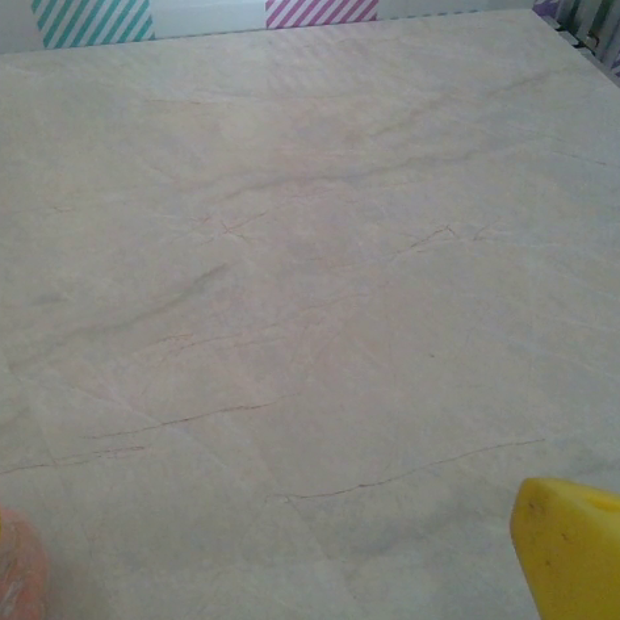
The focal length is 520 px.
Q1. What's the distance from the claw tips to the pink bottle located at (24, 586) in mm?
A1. 65 mm

